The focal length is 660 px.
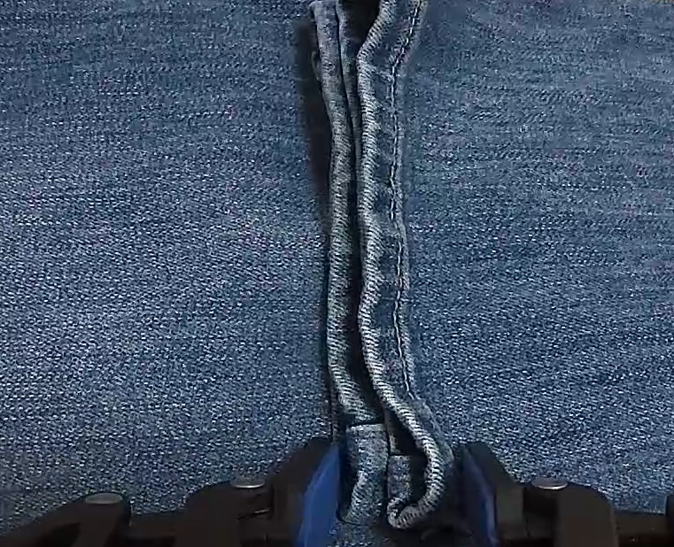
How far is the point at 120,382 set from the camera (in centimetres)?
12.8

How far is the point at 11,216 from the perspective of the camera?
0.14 metres

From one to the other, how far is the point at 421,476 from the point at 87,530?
70 mm

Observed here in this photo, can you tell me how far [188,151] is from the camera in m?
0.15

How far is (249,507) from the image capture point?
9.5 centimetres

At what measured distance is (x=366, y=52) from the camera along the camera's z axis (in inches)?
6.33

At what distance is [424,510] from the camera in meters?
0.12

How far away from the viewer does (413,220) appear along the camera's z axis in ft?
0.51

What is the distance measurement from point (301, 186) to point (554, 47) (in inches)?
3.67

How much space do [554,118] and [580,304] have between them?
56 millimetres

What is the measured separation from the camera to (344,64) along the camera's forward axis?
0.539 ft

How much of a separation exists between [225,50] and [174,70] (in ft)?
0.05

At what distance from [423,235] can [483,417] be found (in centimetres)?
4.4

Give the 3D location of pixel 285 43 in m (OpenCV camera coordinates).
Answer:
(-0.015, -0.063, 0.173)

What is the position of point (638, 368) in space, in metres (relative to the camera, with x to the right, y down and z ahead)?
(0.073, 0.023, 0.147)

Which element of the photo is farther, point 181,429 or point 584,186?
point 584,186

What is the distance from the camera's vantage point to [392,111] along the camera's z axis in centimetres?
16.2

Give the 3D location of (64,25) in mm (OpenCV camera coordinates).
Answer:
(-76, -68, 161)

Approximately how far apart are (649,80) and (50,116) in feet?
0.58
